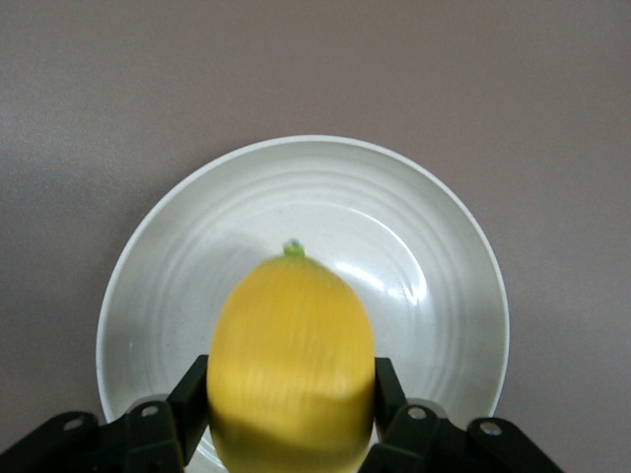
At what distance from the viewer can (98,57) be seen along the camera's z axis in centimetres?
18.2

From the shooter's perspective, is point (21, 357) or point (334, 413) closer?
point (334, 413)

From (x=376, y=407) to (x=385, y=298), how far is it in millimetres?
80

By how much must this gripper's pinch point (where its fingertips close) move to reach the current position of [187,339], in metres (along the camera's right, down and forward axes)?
(-0.054, -0.014, 0.023)

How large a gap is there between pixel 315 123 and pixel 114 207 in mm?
110

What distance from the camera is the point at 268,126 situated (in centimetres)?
20.0

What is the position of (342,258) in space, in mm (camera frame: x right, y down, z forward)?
(13, 9, 203)

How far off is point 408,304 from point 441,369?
1.63 inches

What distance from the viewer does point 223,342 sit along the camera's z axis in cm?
12.7

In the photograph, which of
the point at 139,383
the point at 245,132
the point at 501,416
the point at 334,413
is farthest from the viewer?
the point at 501,416

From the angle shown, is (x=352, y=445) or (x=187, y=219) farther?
(x=187, y=219)

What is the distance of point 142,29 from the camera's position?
0.186 metres

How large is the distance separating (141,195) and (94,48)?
0.240 ft

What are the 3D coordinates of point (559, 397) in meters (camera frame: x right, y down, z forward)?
(0.153, 0.100, 0.241)

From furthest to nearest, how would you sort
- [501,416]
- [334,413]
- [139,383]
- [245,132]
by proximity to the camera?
[501,416] > [245,132] > [139,383] > [334,413]

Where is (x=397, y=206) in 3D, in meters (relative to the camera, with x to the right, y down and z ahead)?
(0.042, -0.018, 0.202)

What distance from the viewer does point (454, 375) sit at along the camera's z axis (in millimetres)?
212

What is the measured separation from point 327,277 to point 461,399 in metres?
0.125

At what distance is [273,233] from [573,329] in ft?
0.656

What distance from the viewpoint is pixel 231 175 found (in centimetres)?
18.1

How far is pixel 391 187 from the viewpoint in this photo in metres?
0.199

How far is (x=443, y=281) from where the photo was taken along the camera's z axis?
21.1 cm

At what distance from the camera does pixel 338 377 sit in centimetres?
11.9

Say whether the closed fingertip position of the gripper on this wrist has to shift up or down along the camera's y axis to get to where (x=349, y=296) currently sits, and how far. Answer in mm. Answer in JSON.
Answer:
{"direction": "up", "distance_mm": 42}

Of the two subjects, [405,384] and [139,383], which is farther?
[405,384]

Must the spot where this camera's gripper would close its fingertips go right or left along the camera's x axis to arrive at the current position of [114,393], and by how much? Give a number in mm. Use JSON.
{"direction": "left", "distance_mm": 80}

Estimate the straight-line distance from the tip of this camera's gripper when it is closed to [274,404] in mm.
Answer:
52
